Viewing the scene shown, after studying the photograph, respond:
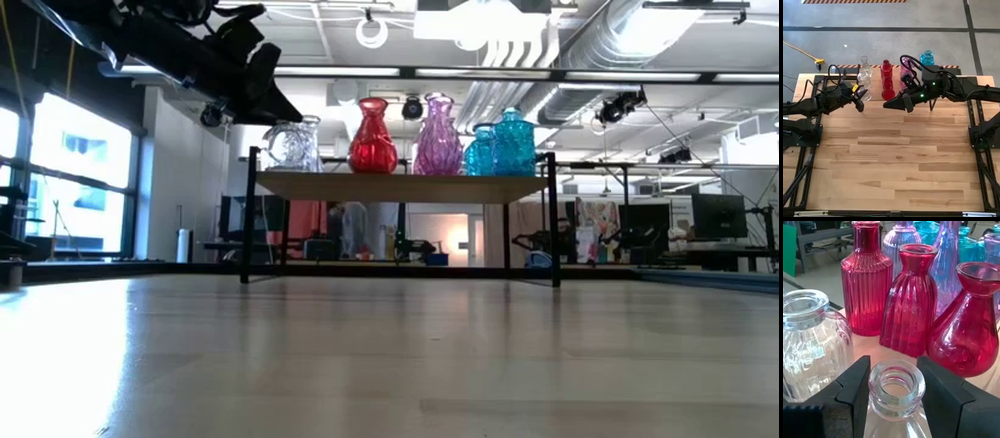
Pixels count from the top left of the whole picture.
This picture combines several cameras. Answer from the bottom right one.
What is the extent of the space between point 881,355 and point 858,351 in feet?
0.09

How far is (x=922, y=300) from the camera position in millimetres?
194

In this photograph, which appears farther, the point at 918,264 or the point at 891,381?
the point at 918,264

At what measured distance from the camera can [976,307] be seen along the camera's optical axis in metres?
0.17

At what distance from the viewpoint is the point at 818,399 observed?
2.31 inches

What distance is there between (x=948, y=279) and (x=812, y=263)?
372.8 cm

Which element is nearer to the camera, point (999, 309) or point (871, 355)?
point (871, 355)

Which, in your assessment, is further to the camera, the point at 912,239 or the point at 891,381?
the point at 912,239

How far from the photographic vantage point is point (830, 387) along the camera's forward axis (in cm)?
6.7

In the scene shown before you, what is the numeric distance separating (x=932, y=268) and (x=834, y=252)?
420.2cm

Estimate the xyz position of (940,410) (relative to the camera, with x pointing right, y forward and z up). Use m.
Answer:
(0.019, 0.079, -0.032)

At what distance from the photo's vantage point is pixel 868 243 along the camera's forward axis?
0.20 meters

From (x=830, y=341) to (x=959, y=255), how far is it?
0.22 meters

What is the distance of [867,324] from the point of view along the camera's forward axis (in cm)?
23.9

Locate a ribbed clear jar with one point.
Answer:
[805,344]

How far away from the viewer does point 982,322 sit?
17.3 cm

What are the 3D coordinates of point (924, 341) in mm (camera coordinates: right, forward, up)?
(36, 214, -13)

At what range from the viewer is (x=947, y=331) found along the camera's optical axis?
187mm
